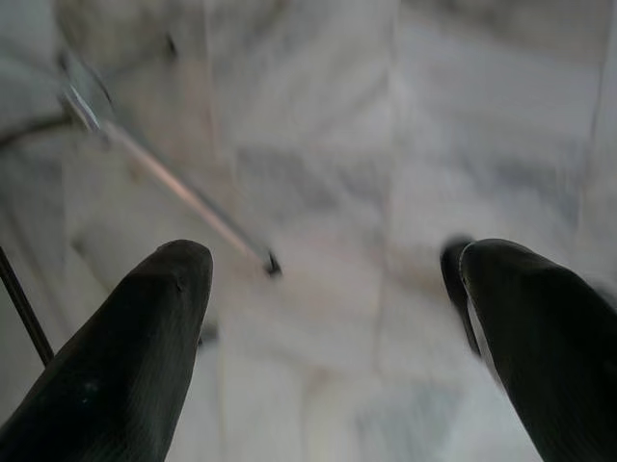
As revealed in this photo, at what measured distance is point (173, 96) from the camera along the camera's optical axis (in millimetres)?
722

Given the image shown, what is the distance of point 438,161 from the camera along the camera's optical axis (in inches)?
24.03

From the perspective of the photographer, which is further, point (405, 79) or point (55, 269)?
point (55, 269)

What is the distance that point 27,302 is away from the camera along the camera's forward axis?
26.19 inches

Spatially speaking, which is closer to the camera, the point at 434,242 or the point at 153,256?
the point at 153,256

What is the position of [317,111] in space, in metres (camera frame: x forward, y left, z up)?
(0.644, -0.009, 0.196)

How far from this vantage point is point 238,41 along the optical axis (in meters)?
0.677

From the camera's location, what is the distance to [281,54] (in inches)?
25.85

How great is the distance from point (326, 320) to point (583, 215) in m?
0.415

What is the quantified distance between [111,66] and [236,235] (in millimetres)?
442

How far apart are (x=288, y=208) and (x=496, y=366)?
1.877ft

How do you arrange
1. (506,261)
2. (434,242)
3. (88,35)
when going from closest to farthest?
(506,261) → (434,242) → (88,35)

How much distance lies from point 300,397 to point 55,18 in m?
0.885

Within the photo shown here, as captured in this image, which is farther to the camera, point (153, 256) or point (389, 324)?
point (389, 324)

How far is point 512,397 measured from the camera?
0.263ft

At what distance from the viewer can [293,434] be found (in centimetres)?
65.0

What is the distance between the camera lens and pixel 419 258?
0.614 m

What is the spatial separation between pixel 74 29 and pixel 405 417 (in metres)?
0.959

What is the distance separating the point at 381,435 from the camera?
0.625 meters

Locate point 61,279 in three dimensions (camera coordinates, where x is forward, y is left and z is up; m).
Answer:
(0.796, 0.508, -0.098)

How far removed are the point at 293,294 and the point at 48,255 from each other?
534 mm

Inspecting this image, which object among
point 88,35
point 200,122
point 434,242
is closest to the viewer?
point 434,242

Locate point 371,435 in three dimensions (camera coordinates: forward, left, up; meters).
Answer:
(0.628, -0.095, -0.326)
